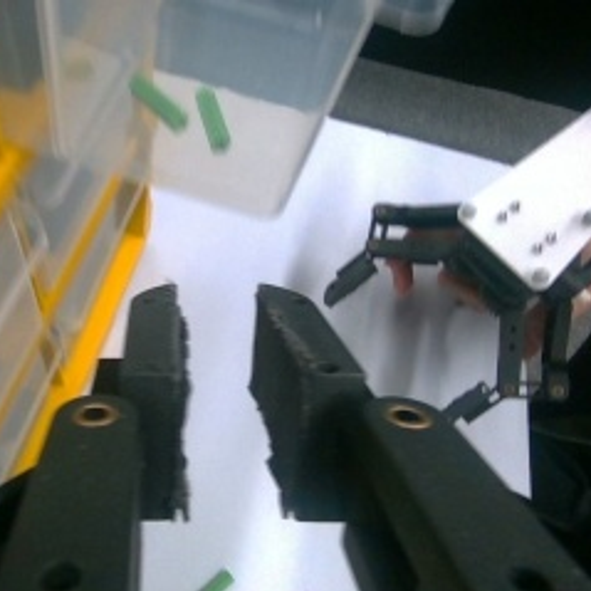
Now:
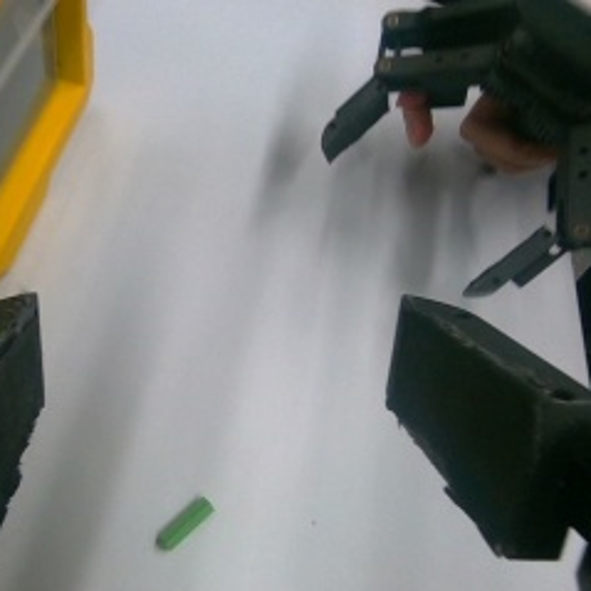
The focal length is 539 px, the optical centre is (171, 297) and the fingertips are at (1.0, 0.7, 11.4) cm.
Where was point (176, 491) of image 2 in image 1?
[207, 562]
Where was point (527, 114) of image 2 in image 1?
[479, 288]
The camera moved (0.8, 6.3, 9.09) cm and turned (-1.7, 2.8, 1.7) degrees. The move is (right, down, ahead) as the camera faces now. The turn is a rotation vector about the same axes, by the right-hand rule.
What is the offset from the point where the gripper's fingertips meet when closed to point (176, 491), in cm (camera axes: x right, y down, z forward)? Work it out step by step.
Match in image 1: (207, 562)
Lens distortion: small
Corrected for the turn = (207, 562) rotated by (1.7, -2.8, -1.7) degrees = (188, 541)
Parallax in y = 541 − 491 = 50 px
Pixels from centre = 541 − 297 = 244 px
Depth = (focal length × move down − pixels from centre × move ahead) ÷ parallax = (539 × 6.3 − 244 × 9.09) ÷ 50 = (3395.7 − 2217.96) ÷ 50 = 1177.74 ÷ 50 = 23.6 cm
Right of the camera = (x − centre x) × depth ÷ focal length = (176 − 171) × 23.6 ÷ 539 = 0.2 cm
Down from the camera = (y − centre y) × depth ÷ focal length = (491 − 297) × 23.6 ÷ 539 = 8.5 cm
Offset = (right, down, depth) − fingertips = (0.2, 8.5, 23.6) − (1.0, 0.7, 11.4) = (-0.8, 7.8, 12.2) cm
Would closing now pinch that exact spot? no
